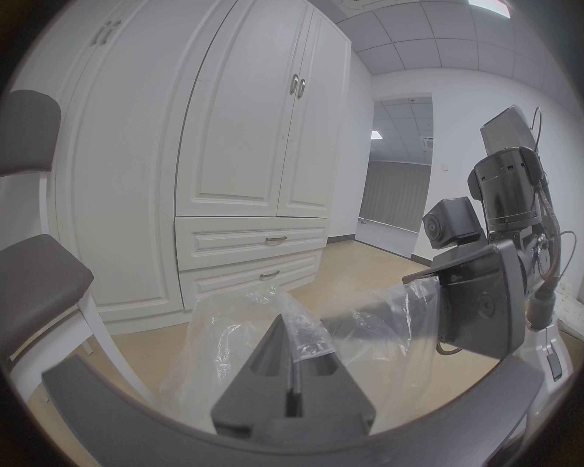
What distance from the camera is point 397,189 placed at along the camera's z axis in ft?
17.198

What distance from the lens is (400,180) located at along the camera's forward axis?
16.894ft

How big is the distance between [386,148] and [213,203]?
608.7 centimetres

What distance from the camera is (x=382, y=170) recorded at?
545.7 centimetres

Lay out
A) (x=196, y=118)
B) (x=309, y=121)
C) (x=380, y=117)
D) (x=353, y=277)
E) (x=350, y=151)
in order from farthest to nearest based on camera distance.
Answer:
1. (x=380, y=117)
2. (x=350, y=151)
3. (x=353, y=277)
4. (x=309, y=121)
5. (x=196, y=118)

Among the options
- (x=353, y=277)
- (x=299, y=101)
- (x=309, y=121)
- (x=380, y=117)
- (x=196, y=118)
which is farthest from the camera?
(x=380, y=117)

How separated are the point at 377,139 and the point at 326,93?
488.8 centimetres

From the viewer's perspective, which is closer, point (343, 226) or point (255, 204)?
point (255, 204)

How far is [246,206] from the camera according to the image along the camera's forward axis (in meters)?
0.574

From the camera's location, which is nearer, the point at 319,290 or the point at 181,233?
the point at 181,233

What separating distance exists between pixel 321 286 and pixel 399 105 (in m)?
3.893

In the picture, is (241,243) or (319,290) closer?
(241,243)

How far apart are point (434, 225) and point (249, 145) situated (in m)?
0.585

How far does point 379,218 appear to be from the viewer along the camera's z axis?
5477 millimetres

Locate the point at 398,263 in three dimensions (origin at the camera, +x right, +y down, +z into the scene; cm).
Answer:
(124.7, 34.7, 162.3)

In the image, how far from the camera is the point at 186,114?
1.126 ft

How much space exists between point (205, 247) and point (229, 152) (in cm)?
33.6

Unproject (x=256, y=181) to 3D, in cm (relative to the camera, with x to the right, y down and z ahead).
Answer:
(-13.3, -20.1, 57.7)

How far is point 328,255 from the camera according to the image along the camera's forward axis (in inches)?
62.81

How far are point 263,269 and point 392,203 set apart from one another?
6223 mm

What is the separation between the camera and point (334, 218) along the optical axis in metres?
1.973

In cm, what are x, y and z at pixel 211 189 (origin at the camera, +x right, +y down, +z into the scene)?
(-26.5, -14.5, 47.4)

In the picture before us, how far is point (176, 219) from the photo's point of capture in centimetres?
41.7
